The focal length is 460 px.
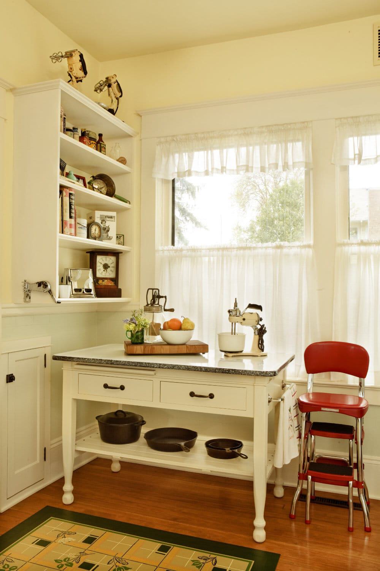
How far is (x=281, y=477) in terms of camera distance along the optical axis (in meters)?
2.95

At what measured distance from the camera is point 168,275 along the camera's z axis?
3484mm

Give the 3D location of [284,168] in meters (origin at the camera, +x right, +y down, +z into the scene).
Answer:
(0.65, -0.80, 3.16)

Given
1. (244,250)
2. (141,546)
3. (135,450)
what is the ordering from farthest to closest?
(244,250)
(135,450)
(141,546)

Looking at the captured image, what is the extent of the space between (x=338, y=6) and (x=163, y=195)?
5.64 ft

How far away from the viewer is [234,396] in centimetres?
242

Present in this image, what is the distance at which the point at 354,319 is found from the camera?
301 centimetres

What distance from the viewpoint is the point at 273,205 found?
3.28 meters

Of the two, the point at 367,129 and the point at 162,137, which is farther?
the point at 162,137

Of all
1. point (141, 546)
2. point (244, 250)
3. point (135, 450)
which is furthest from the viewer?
point (244, 250)

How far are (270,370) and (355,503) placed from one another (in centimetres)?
121

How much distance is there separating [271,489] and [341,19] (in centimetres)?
317

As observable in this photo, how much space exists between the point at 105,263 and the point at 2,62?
4.76 feet

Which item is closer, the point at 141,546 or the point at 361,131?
the point at 141,546

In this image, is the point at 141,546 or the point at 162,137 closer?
the point at 141,546

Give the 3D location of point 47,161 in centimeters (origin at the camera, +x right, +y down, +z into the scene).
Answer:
(-84, -73, 272)

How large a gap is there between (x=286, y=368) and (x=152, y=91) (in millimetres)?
2323

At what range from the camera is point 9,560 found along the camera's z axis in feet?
7.13

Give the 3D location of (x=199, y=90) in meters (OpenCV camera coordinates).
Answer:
(0.07, -1.46, 3.45)

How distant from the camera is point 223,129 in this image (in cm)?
335

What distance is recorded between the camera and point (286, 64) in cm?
323

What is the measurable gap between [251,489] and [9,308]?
1943 millimetres

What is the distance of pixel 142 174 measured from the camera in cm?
361
